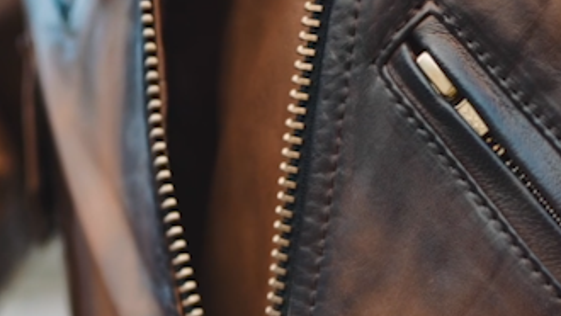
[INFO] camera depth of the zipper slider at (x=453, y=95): 52.7 centimetres.
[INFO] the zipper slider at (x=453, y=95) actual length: 3.6 centimetres.
